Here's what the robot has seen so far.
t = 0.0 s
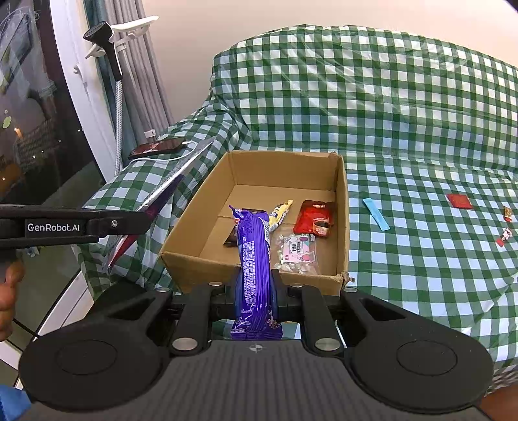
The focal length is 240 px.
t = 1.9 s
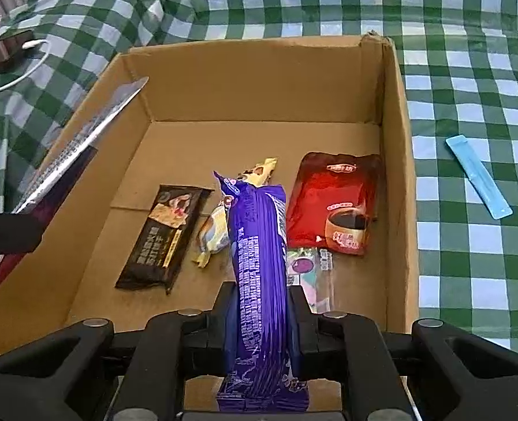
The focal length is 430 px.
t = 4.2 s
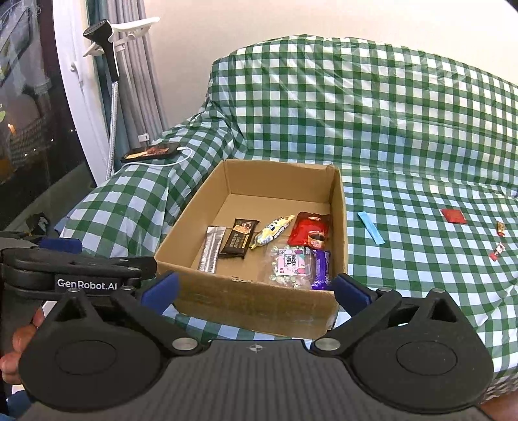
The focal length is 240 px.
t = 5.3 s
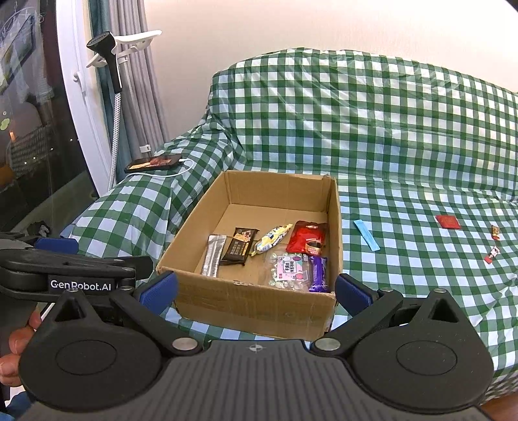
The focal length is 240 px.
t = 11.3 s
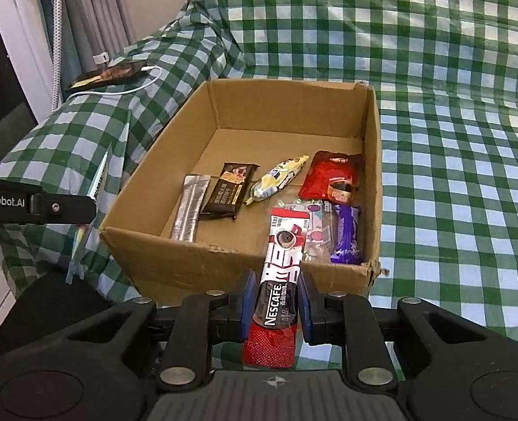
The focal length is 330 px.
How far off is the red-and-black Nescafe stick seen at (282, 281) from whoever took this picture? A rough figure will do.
13 cm.
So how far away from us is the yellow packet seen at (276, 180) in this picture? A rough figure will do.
47 cm.
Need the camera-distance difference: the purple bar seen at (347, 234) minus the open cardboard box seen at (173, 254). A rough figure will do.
5 cm.
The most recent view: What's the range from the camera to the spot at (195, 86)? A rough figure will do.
64 cm.
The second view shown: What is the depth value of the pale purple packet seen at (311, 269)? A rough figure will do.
33 cm.
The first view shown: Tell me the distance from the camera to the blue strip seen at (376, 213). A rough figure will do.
54 cm.
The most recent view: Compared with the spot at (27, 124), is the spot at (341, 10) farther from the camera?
No.
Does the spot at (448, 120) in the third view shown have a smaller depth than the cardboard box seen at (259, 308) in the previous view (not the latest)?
No.
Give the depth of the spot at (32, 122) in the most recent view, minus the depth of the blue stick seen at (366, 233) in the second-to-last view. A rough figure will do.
54 cm.
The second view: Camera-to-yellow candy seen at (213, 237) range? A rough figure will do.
35 cm.
